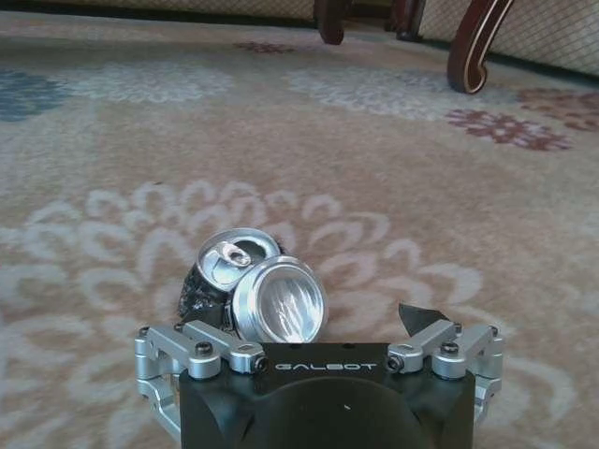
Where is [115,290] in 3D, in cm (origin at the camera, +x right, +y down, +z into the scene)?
(-12.2, 4.3, 24.8)

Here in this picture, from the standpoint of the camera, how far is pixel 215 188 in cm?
38.0

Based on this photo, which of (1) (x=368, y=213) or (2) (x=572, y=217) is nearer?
(1) (x=368, y=213)

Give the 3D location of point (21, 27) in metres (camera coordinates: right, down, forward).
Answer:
(-0.813, -0.592, 1.080)

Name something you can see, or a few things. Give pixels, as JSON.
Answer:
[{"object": "crushed silvery can", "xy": [257, 292]}]

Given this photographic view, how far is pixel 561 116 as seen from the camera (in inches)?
29.98

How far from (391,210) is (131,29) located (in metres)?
1.299

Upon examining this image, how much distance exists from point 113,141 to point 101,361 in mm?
332

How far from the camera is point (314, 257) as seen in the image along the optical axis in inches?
11.74

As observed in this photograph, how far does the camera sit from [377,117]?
63.9 centimetres

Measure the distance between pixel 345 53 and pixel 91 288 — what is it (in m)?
1.170

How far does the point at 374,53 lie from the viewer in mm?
1275

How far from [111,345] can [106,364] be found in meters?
0.013

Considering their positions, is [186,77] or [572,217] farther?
[186,77]

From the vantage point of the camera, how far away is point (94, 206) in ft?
1.085

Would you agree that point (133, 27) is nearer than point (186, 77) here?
No

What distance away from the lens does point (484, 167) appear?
491 millimetres

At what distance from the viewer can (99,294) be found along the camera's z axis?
0.245 m
